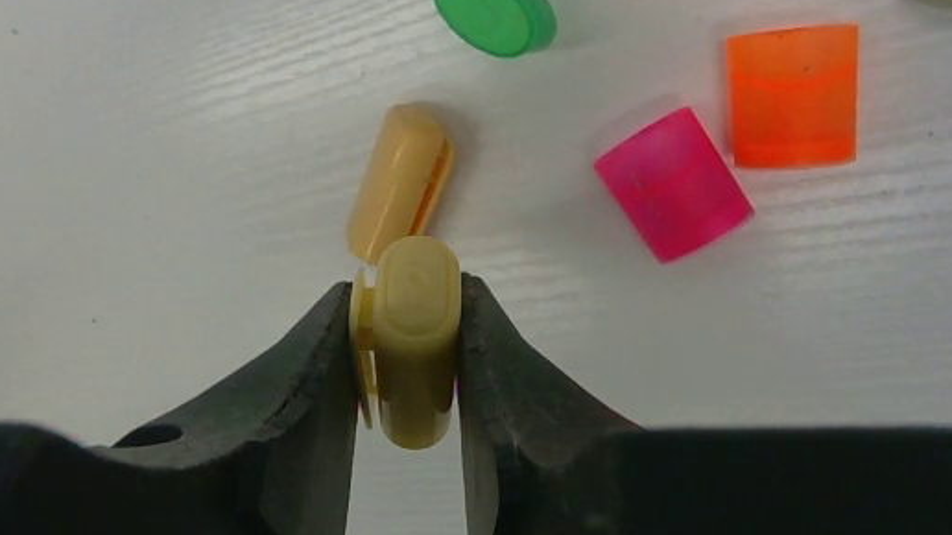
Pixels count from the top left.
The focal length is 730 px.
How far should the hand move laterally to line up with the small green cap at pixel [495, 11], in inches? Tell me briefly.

Just about 0.7 in to the right.

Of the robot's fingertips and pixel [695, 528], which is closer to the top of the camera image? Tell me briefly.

The robot's fingertips are nearer the top of the camera image than pixel [695, 528].

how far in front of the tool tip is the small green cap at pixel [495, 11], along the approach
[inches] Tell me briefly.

I'd say 2.0 in.

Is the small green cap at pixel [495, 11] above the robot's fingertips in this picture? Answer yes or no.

Yes.

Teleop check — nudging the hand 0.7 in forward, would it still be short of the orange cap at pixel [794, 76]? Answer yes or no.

Yes.

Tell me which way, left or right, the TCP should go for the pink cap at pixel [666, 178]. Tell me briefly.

Right, that's it.

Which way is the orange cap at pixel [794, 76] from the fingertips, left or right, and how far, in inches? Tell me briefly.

That's 3.3 in to the right.

